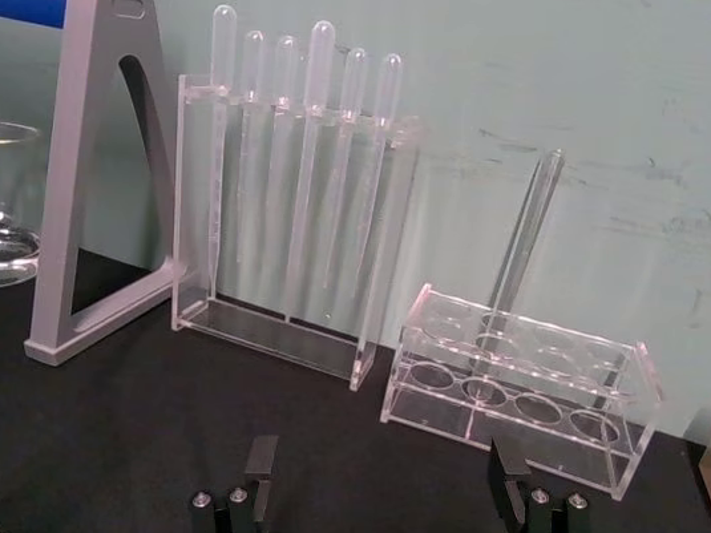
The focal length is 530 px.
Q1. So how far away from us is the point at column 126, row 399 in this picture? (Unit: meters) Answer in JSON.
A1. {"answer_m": 0.324}

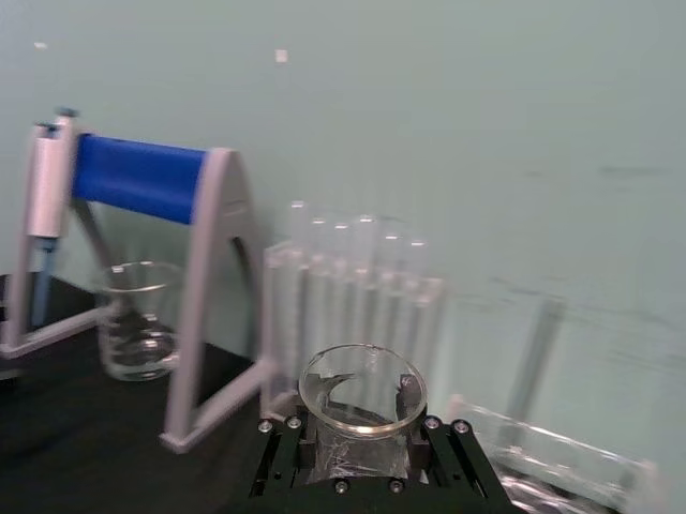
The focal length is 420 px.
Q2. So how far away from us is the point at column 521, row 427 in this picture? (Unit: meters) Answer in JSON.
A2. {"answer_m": 0.380}

